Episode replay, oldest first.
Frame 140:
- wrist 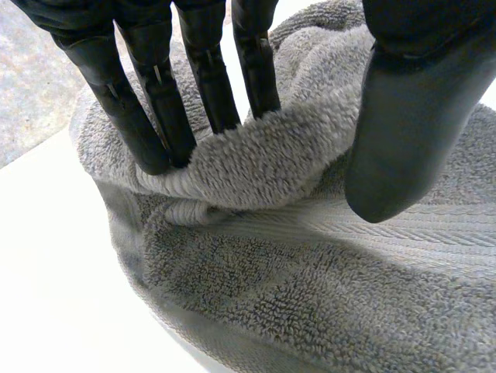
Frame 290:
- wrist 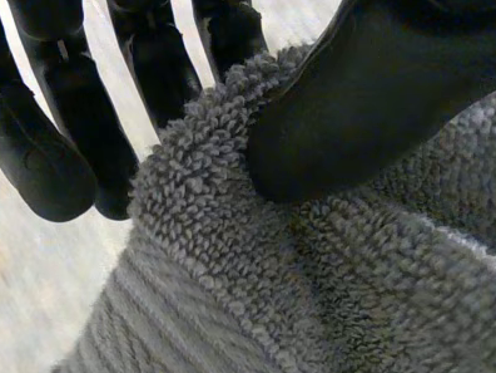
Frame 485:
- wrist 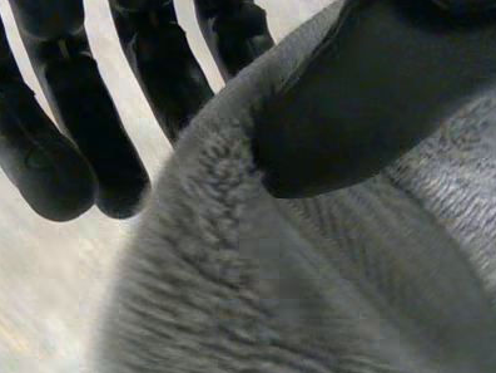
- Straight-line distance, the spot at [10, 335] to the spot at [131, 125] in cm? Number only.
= 30.8
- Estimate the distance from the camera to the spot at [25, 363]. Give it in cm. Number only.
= 59.4
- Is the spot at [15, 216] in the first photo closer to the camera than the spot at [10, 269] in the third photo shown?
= Yes
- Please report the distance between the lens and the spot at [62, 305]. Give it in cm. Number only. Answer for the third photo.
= 60.4
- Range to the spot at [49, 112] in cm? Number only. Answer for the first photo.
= 62.3
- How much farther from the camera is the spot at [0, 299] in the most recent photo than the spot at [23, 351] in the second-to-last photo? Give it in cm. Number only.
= 12.2
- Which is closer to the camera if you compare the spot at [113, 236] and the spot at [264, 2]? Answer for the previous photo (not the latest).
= spot at [113, 236]
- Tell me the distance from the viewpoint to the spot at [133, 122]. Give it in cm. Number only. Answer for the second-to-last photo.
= 54.1
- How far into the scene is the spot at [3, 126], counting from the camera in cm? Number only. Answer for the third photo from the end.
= 58.2
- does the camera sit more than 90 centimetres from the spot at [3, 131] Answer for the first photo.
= No
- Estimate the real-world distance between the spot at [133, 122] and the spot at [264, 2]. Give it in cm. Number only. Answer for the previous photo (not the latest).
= 22.7
